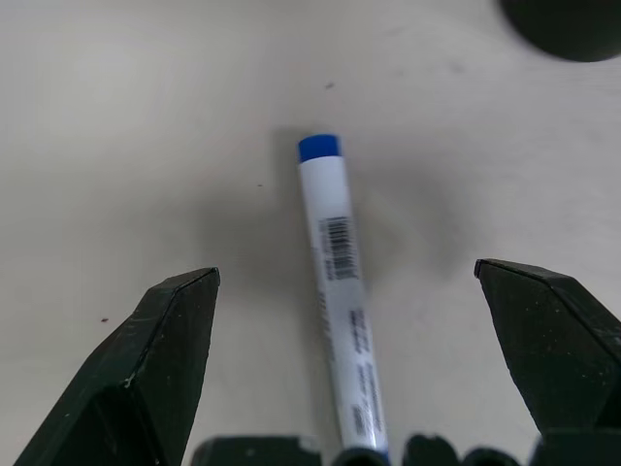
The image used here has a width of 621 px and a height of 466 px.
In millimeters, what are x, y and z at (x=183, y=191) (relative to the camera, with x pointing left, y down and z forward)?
(46, -16, 139)

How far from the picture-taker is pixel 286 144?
13.9 centimetres

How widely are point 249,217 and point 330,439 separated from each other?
0.084m

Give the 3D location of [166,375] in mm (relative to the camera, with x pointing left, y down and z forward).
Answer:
(26, 25, 67)

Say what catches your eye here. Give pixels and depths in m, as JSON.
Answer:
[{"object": "marker", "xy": [340, 291], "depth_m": 0.124}]

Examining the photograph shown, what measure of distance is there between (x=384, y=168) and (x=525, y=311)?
70mm

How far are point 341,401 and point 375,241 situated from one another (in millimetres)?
55

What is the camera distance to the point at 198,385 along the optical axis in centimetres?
8.3

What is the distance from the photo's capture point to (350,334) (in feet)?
0.405

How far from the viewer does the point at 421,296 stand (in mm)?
134

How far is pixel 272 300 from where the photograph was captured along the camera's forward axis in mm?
136

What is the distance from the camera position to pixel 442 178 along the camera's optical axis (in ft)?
0.448

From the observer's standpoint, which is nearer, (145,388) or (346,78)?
(145,388)

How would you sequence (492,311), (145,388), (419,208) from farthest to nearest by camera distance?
1. (419,208)
2. (492,311)
3. (145,388)

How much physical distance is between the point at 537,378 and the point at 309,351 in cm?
7.6

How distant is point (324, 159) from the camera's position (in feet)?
0.414

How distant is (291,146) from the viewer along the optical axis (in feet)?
0.456

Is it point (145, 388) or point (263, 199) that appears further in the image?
point (263, 199)
